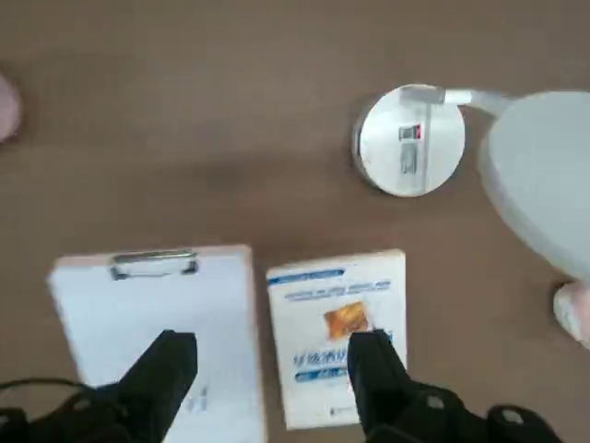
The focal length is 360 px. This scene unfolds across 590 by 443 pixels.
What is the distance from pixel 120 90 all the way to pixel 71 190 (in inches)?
4.78

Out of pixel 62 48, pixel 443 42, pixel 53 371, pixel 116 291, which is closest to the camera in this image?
pixel 62 48

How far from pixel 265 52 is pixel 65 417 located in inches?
14.42

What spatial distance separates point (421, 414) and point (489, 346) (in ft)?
1.643

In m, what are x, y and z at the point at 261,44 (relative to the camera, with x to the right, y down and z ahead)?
(-0.038, -0.188, 0.369)

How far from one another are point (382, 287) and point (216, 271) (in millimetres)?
204

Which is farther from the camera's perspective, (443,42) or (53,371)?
(53,371)

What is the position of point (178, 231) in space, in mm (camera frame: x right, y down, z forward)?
(-138, 7, 412)

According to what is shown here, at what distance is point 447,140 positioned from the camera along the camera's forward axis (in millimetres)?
380

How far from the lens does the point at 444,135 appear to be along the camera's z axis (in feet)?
1.242

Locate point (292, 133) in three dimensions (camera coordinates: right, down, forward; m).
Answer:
(-0.006, -0.102, 0.397)

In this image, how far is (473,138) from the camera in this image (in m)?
0.421

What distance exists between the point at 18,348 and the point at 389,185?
18.89 inches

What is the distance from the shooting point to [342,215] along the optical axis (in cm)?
42.9

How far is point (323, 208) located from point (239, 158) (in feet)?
0.369

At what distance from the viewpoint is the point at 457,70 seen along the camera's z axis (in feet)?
1.306

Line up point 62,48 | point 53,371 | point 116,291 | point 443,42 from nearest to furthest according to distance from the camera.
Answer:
point 62,48, point 443,42, point 116,291, point 53,371

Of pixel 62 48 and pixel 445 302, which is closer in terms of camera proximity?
pixel 62 48

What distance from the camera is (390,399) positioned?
0.099 meters

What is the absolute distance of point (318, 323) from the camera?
1.478ft

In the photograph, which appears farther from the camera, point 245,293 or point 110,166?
point 245,293

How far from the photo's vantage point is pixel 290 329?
0.449 m

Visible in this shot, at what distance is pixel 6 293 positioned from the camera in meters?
0.410
